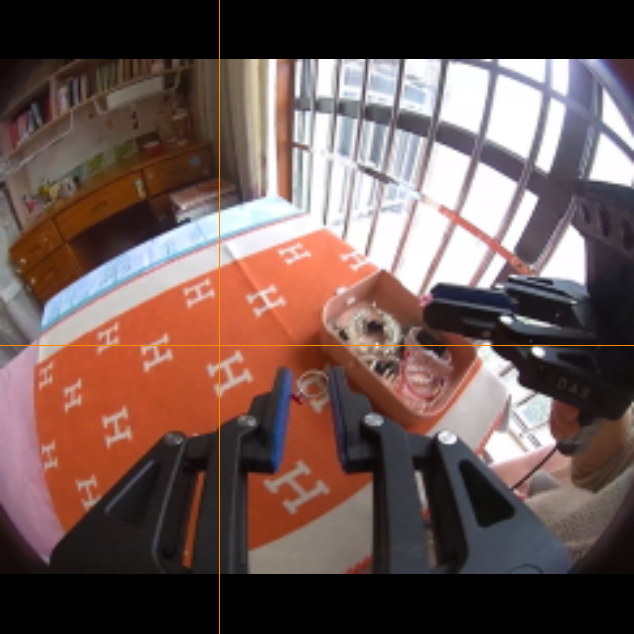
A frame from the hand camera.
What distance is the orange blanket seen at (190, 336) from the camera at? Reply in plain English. Around 30.2 cm.
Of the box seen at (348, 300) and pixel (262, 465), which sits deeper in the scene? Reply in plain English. The box seen at (348, 300).
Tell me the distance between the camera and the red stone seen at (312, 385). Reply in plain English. Looks like 27.0 cm.
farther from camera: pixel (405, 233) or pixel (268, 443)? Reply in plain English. Pixel (405, 233) sits farther back.
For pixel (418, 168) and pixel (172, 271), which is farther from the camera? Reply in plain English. That would be pixel (418, 168).
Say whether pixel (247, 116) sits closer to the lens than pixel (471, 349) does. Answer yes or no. no
